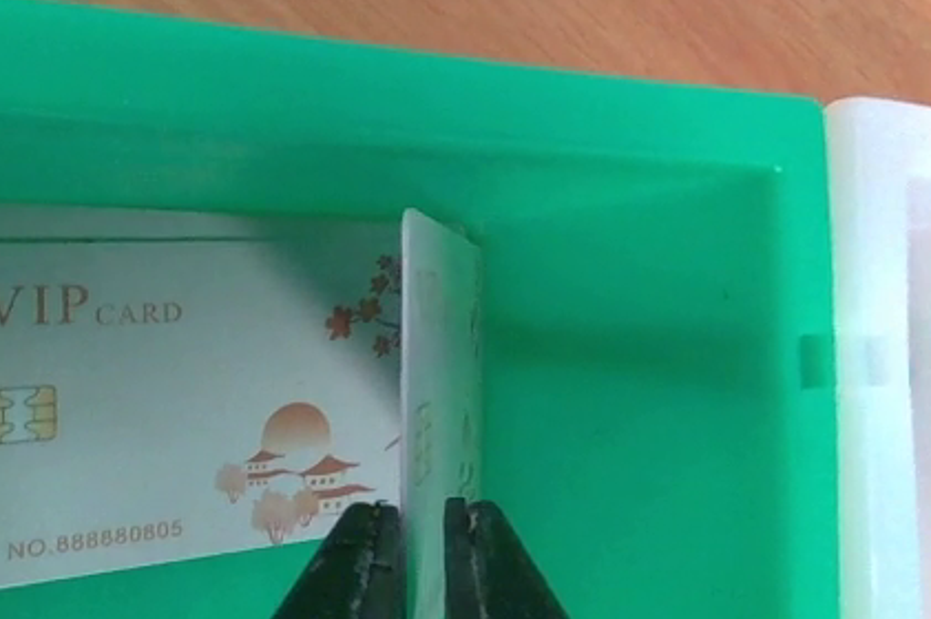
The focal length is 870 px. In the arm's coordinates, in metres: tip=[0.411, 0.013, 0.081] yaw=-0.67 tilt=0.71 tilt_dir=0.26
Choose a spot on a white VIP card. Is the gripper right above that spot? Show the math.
White VIP card: at (140, 407)
Spot straight below the gripper: (259, 466)
Offset right in the picture ≈ -0.020 m
Offset up in the picture ≈ 0.011 m
Picture right, in the arm's axes = (cos(yaw), sin(yaw)) = (cos(-0.67), sin(-0.67)) = (0.784, -0.621)
Picture up, in the arm's axes = (-sin(yaw), cos(yaw)) = (0.621, 0.784)
Move = offset right × picture right + offset up × picture up = -0.020 × (0.784, -0.621) + 0.011 × (0.621, 0.784) = (-0.009, 0.021) m
Goal = tip + move = (0.411, 0.013) + (-0.009, 0.021) = (0.402, 0.034) m
Length of the move = √((-0.009)² + 0.021²) = 0.023 m
Lined up (within 0.02 m)? 0.023 ≥ 0.02, so no
